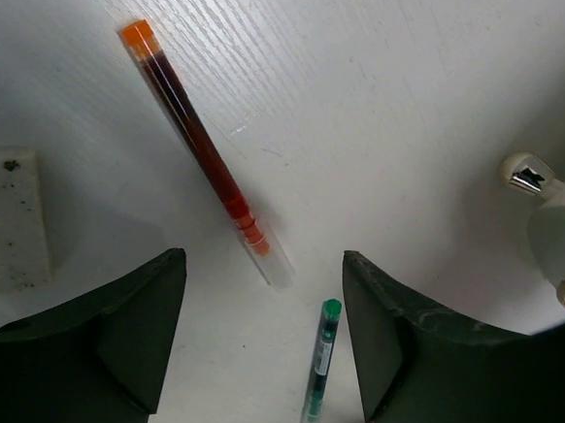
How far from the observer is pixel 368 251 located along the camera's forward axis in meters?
0.234

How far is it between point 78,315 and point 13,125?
8.4 cm

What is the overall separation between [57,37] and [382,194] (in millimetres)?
168

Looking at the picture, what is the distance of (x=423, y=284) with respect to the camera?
0.277m

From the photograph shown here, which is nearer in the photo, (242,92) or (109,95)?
(109,95)

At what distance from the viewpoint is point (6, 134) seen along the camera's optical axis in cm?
12.7

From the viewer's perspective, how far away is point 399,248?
0.246 metres

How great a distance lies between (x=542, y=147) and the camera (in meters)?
0.262

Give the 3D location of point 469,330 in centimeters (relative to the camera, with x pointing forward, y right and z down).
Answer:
(7.2, 3.5, 2.2)

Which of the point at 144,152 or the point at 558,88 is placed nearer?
the point at 144,152

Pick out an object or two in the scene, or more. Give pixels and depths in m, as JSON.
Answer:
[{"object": "dark-green pen", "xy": [320, 376], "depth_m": 0.266}, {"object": "thin red pen", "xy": [200, 152], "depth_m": 0.156}, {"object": "white eraser", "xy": [12, 221], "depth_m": 0.130}]

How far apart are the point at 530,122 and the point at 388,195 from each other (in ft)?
0.368

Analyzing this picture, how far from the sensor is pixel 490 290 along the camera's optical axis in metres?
0.325

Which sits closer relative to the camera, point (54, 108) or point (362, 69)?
point (54, 108)

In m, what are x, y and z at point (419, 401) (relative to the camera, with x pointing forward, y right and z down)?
(0.069, 0.025, 0.034)

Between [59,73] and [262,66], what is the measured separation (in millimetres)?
74

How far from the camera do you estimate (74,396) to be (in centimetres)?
6.9

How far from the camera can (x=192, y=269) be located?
18.5cm
